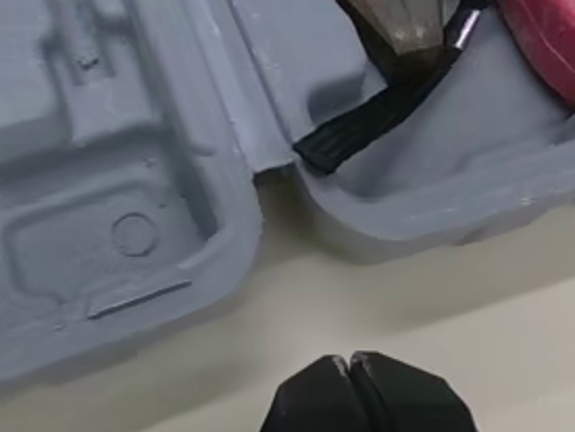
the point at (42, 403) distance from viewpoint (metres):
0.134
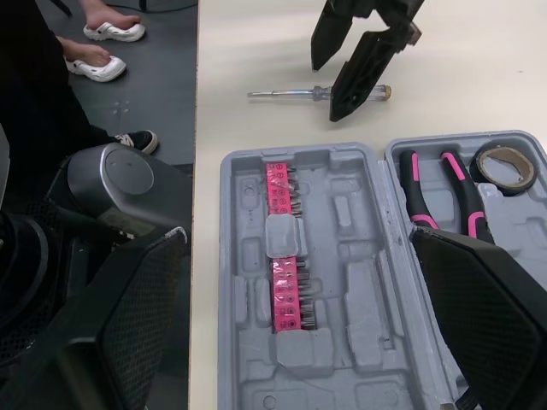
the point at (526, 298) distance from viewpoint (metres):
0.060
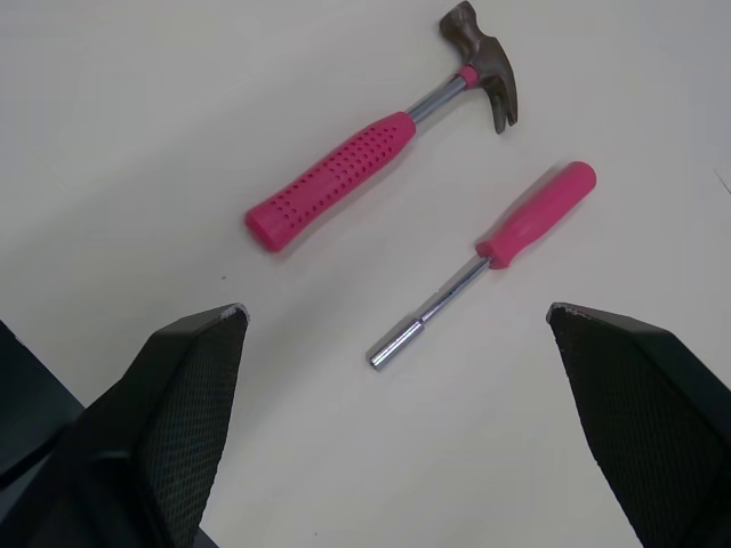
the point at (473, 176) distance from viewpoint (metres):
0.256
